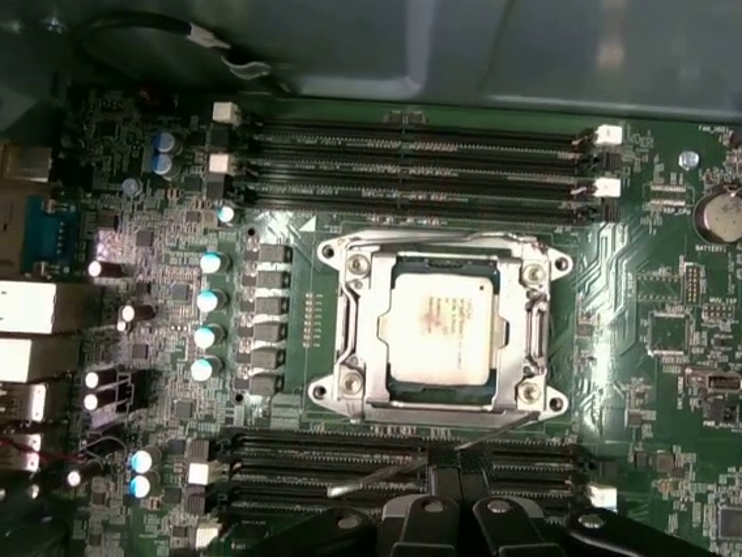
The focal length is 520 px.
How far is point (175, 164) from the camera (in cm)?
20.5
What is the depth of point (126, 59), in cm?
18.2
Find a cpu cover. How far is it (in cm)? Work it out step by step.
Location: (370, 322)
Endpoints: (337, 326), (546, 334)
Span in pixels = √((546 − 337)² + (334 − 326)²) = 209 px
True span ≈ 8.2 cm
Depth = focal length × true span / span in pixels = 520 × 8.2 / 209 = 20.4 cm
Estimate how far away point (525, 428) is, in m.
0.205
